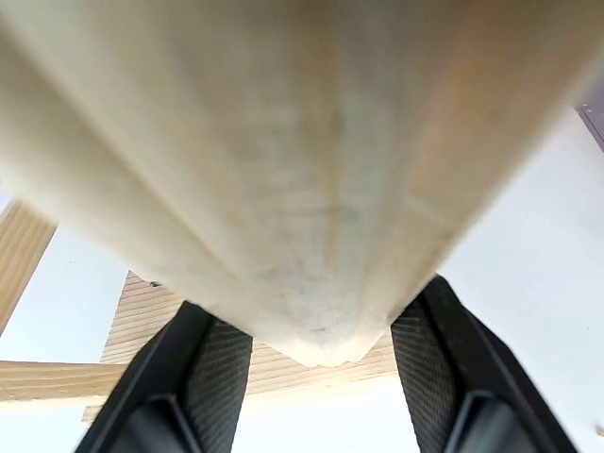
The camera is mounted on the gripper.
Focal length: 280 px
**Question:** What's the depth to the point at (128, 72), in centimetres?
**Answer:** 3.6cm.

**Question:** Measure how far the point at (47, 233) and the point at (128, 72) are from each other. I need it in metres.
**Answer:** 0.196m.

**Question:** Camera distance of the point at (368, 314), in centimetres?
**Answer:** 7.0cm.

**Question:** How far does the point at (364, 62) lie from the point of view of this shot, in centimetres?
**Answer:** 3.5cm.

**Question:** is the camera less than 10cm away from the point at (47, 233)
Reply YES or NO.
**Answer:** NO.

